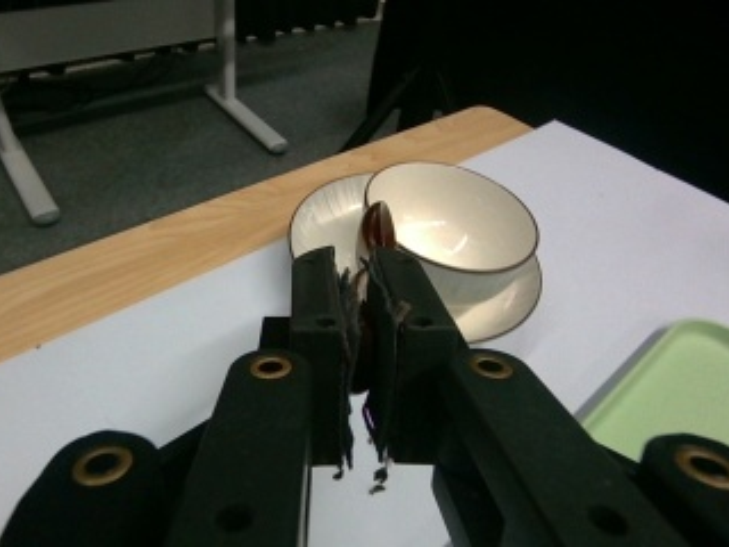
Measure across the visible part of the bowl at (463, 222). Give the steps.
Actual size ≈ 11.2 cm
Edges: (368, 189), (536, 245)
Size in the image = √((536 - 368)² + (245 - 189)²) = 177 px
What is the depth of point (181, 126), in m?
1.74
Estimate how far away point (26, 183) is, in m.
1.37
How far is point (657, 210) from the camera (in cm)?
47.5
